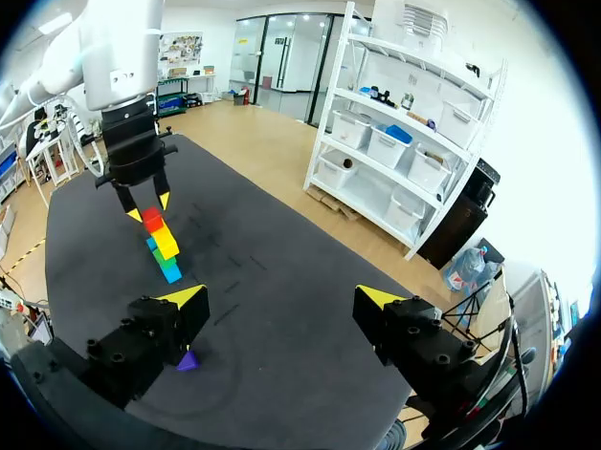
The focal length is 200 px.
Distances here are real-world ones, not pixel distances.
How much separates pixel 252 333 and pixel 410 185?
1.33 m

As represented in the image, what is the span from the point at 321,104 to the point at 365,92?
1.97 m

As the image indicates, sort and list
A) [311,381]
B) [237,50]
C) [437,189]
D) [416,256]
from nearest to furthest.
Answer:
1. [311,381]
2. [437,189]
3. [416,256]
4. [237,50]

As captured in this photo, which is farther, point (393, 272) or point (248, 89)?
point (248, 89)

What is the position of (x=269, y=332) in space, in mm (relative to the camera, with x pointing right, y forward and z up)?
(-50, 305, -183)

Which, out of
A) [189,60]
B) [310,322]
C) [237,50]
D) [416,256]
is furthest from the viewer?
[237,50]

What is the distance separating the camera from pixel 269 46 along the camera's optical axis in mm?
2717

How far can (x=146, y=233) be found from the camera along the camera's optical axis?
37.2 cm

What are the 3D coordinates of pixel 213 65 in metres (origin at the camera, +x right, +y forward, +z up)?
(-1.724, 2.890, 3.275)

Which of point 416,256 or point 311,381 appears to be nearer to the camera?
point 311,381

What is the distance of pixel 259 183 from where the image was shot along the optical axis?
179.2 cm

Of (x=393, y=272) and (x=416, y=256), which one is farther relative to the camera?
(x=416, y=256)

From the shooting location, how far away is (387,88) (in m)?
1.35

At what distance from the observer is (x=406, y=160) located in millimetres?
1405

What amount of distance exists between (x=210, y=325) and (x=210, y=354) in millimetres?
54

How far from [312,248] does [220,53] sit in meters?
4.58

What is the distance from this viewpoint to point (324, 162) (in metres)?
1.60

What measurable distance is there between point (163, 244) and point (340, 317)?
0.34 m

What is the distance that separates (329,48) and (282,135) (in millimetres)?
1739

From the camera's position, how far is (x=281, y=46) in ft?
8.56

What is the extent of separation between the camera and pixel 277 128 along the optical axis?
2868 mm

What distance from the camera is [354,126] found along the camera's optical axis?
4.271 feet

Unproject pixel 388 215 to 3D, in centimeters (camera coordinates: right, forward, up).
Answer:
(68.9, 148.9, 7.1)
